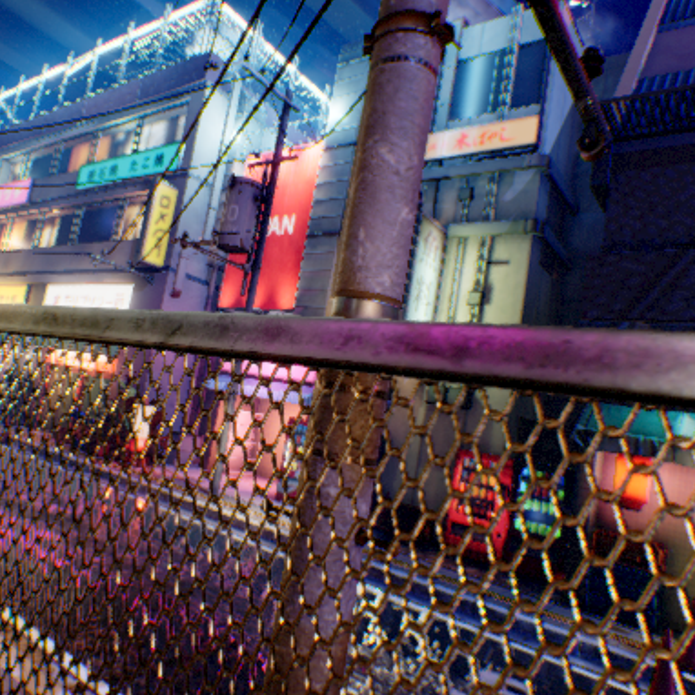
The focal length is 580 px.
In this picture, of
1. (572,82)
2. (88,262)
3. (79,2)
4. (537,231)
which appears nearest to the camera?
(572,82)

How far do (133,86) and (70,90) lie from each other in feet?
97.9

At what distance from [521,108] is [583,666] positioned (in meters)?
11.4

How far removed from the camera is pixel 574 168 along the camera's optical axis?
51.6 ft

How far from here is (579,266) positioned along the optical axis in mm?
15176

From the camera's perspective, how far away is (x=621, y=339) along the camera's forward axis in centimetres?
64

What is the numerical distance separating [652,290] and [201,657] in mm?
9472

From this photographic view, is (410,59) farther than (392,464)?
No

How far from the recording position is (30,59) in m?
39.6

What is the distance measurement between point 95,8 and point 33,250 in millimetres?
23683

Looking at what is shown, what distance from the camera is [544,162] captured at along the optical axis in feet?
43.0

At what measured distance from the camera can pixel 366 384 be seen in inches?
62.2

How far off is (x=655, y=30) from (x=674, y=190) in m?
4.71

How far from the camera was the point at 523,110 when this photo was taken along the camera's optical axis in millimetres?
13934

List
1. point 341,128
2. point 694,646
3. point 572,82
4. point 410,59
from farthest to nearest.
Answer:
point 341,128 > point 694,646 > point 572,82 > point 410,59

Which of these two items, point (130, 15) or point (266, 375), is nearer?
point (266, 375)

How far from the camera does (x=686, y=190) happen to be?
30.4 ft

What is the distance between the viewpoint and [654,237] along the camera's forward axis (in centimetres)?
934

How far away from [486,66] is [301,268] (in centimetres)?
672

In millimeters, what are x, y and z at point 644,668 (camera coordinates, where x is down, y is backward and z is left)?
(3815, -7565, -3453)

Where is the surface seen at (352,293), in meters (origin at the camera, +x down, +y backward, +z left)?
(-0.15, -1.61, 0.00)

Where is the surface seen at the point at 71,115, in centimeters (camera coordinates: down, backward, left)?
(-933, -2189, 1111)

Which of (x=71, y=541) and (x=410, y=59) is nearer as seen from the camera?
(x=410, y=59)
